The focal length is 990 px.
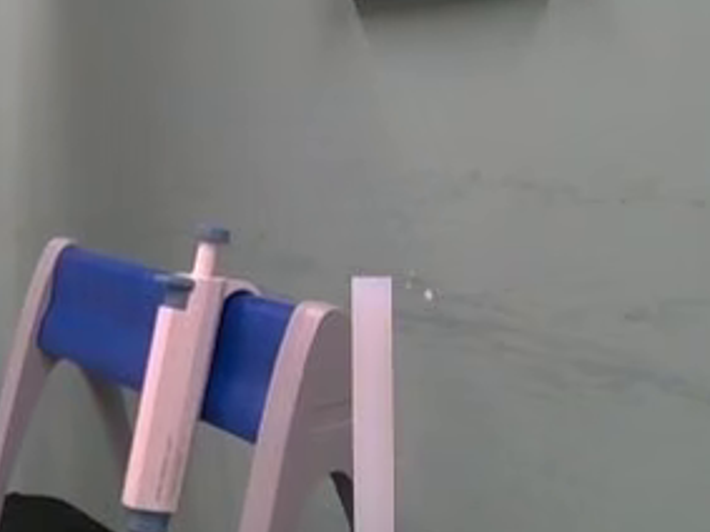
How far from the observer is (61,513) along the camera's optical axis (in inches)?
34.70

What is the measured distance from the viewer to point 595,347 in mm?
790

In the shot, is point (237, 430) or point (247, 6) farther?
point (247, 6)

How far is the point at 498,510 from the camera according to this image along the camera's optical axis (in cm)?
88.1

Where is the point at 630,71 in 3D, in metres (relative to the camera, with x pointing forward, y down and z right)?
(0.743, -0.146, 0.206)

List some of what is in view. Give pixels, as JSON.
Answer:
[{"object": "stirring rod", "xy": [372, 462]}]

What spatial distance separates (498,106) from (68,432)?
100.9 cm

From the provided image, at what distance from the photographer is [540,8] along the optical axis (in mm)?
795

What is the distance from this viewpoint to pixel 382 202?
0.948 meters

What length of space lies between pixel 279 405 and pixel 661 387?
0.396m

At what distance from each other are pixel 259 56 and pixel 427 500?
495 millimetres

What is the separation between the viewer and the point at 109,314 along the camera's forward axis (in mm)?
601

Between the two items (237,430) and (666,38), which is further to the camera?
(666,38)

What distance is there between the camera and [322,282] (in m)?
1.023

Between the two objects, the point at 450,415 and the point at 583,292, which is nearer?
the point at 583,292

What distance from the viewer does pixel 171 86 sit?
119.6cm

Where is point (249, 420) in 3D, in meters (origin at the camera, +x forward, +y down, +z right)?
(0.486, 0.075, -0.052)

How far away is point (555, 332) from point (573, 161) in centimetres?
14.0
